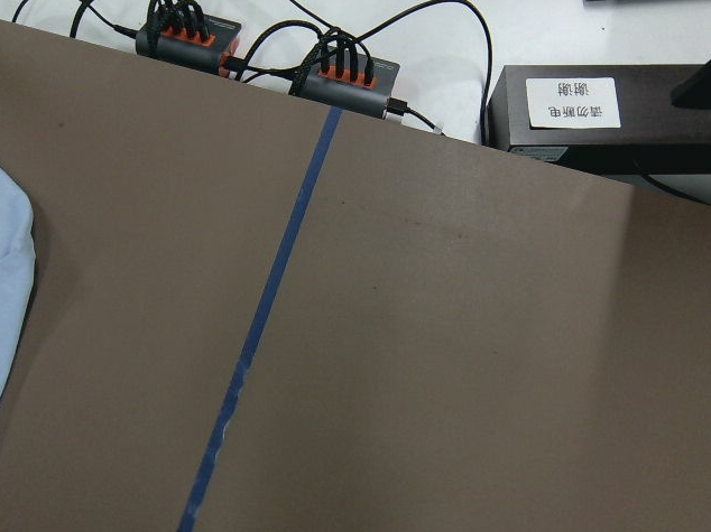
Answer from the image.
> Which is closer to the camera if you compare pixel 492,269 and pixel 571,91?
pixel 492,269
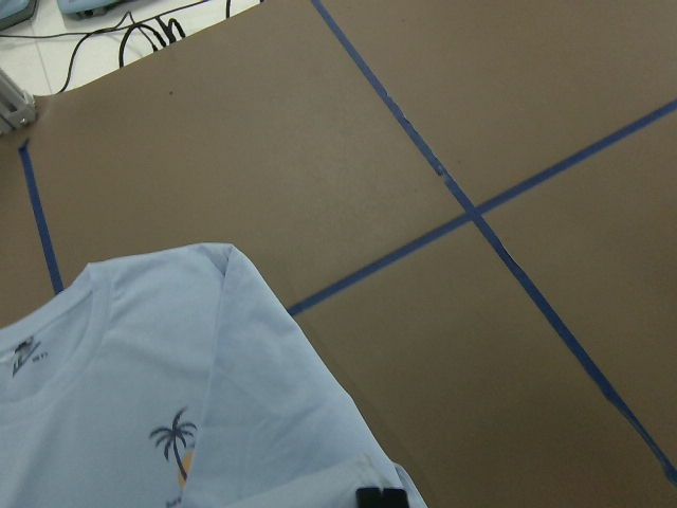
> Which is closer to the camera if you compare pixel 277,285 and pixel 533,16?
pixel 277,285
